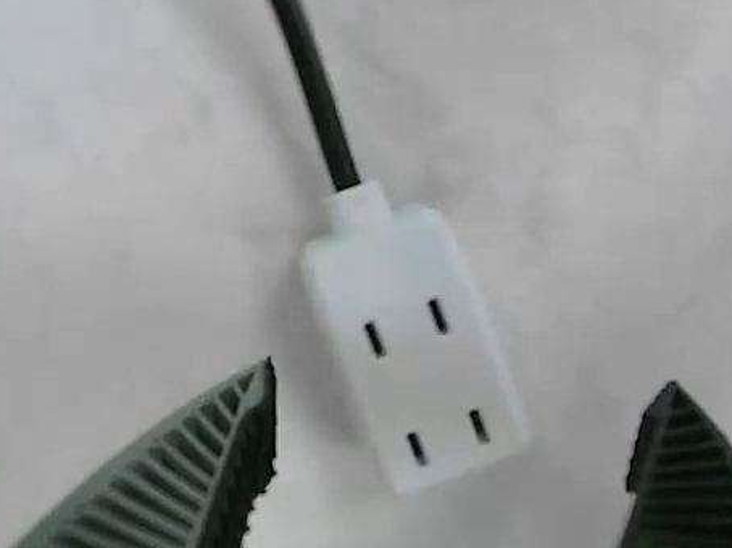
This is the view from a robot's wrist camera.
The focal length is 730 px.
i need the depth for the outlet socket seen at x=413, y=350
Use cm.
13.5 cm.
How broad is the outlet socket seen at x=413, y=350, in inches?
1.2 in.
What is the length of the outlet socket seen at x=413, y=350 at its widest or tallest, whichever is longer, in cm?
5.9 cm.
